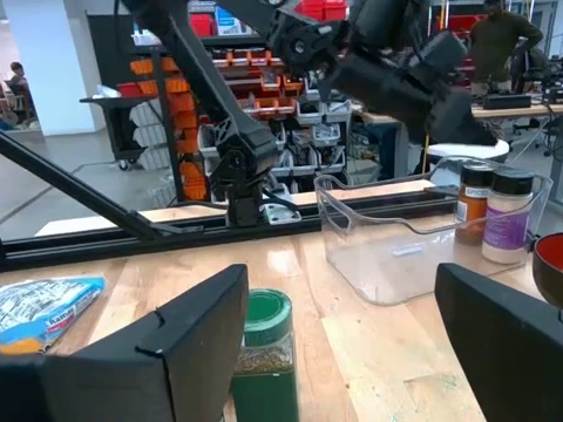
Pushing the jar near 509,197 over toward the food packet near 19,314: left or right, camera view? Left.
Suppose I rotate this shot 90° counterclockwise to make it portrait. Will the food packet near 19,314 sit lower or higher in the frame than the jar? Lower.
